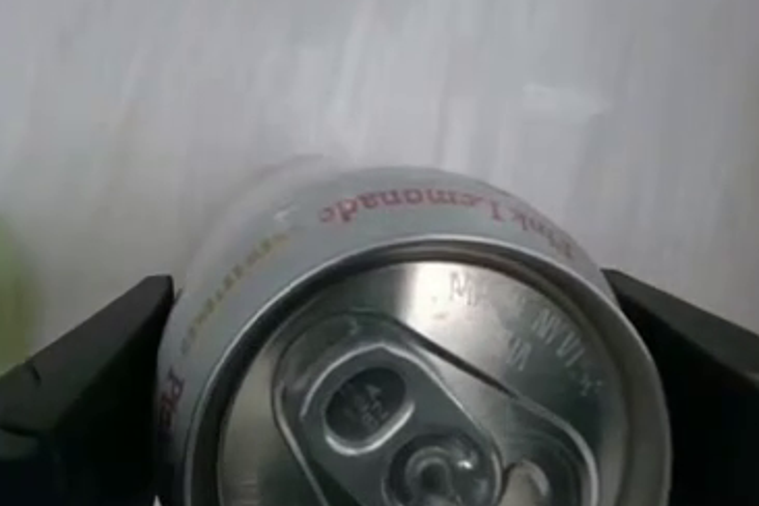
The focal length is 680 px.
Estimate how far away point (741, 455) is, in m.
0.072
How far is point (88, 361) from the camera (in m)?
0.075
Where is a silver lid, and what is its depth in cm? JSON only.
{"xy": [432, 432], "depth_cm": 7.8}
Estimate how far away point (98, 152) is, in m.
0.205
